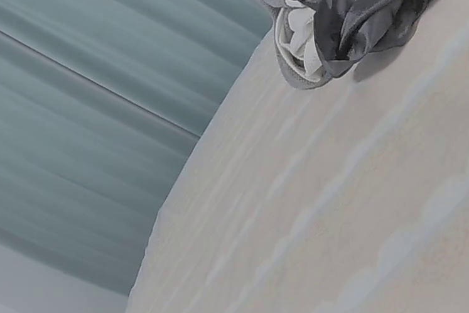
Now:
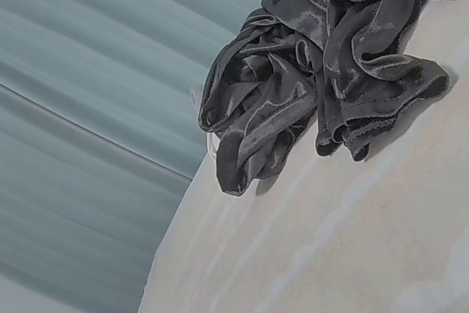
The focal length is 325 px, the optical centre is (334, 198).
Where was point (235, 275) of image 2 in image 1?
[348, 171]
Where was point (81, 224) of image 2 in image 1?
[79, 184]
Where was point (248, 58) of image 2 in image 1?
out of view
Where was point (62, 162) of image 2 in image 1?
[60, 116]
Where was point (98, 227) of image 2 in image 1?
[97, 187]
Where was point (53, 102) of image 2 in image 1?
[54, 50]
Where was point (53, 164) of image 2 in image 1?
[51, 119]
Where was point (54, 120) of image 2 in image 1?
[54, 70]
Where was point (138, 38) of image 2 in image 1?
out of view
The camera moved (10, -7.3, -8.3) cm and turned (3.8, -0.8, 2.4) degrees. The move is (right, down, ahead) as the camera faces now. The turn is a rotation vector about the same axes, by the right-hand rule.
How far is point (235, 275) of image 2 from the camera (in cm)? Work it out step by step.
In image 1: (348, 171)
Lens distortion: small
With the camera's turn undone = (348, 171) rotated by (-3.8, 0.8, -2.4) degrees = (352, 192)
Disparity in x = 352 - 235 = 117 px
Pixels from centre = 352 - 334 = 18 px
Depth = (focal length · move right - pixels from centre · move ahead) / disparity = (325 · 10 - 18 · (-8.3)) / 117 = (3250 - (-149.4)) / 117 = 3399.4 / 117 = 29.1 cm
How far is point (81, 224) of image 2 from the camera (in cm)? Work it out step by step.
In image 1: (79, 184)
Lens distortion: too large to triangulate
Estimated depth ≈ 170.2 cm
